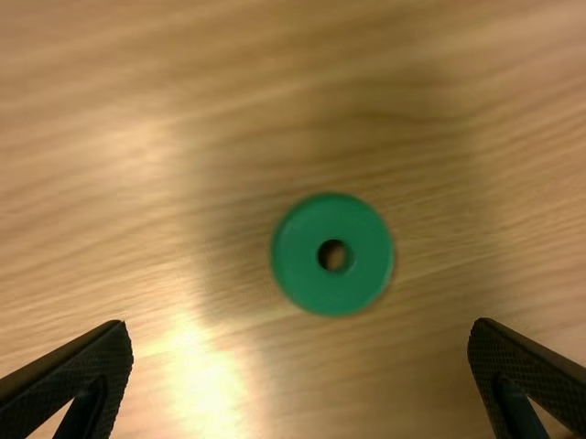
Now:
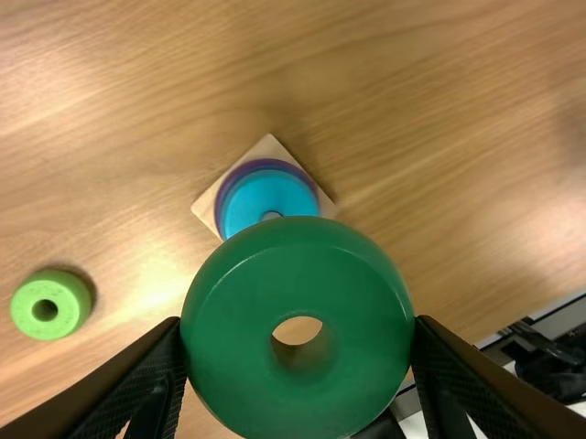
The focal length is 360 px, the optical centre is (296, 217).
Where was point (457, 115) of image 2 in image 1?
out of view
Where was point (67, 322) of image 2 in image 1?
out of view
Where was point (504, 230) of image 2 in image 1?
out of view
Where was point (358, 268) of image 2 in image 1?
moved
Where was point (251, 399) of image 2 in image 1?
moved
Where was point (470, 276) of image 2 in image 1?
out of view
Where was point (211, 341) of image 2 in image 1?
moved
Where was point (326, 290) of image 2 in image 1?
moved
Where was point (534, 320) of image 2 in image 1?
out of view
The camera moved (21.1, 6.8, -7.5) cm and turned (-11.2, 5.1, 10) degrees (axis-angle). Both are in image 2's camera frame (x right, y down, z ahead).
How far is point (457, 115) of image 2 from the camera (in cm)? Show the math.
Same point in image 1: out of view, so can't triangulate
Depth ~ 31.1 cm
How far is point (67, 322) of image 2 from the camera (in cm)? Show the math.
Same point in image 1: out of view, so can't triangulate
Depth ~ 26.7 cm
